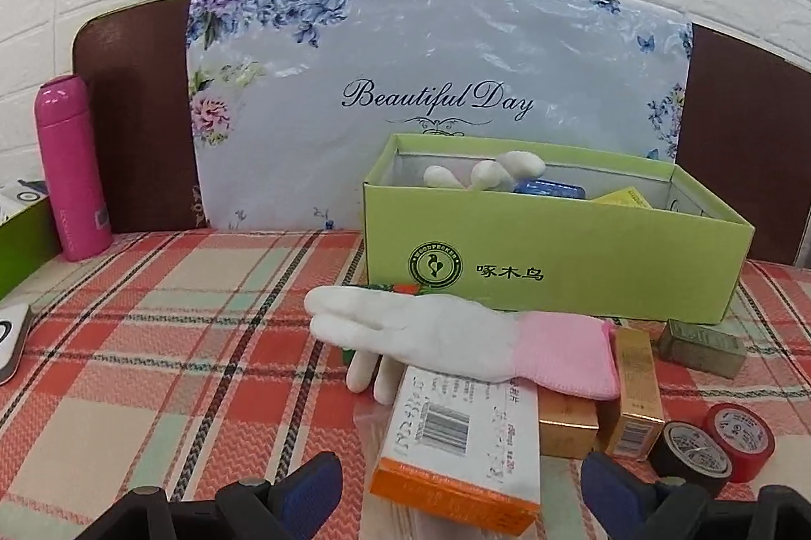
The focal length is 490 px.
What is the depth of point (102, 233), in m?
0.414
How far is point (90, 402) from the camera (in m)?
0.233
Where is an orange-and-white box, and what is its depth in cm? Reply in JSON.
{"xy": [461, 445], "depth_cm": 19.3}
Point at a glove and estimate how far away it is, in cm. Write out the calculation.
Location: (440, 332)
Endpoints: (324, 342), (614, 364)
Size in pixels = √((614 − 324)² + (364 − 342)²) = 291 px
Actual size ≈ 14.5 cm
Distance from the camera = focal length × actual size ÷ size in pixels = 490 × 14.5 ÷ 291 = 24.4 cm
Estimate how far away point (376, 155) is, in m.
0.431
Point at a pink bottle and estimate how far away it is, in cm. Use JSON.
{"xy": [74, 147], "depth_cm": 34.1}
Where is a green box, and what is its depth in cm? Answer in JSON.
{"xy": [501, 250], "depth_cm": 31.8}
